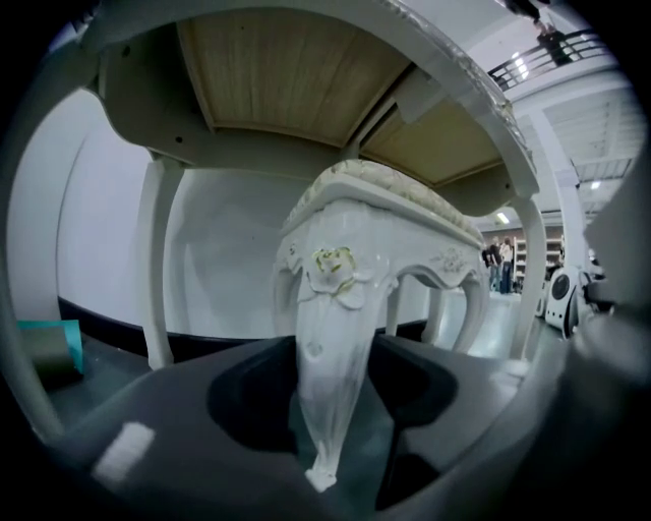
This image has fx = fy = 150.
Operator: Estimate the camera's range to the spot at (233, 270). (in mm) Leave out the unit.
Robot: 361
Operator: Depth to the spot at (230, 296), please. (in mm) Leave out the unit.
Robot: 359
Operator: Distance of the spot at (449, 193) from the lens, in mm? Leave out the unit.
Robot: 462
Operator: please estimate depth for the spot at (256, 207)
(in mm) Leave out the unit.
Robot: 376
Operator: Quick sanity check: the spot at (252, 156) more than 500 mm out from the camera? Yes or no?
Robot: no
Operator: Work out which of the spot at (387, 123) and the spot at (303, 163) is closer to the camera.
Robot: spot at (387, 123)
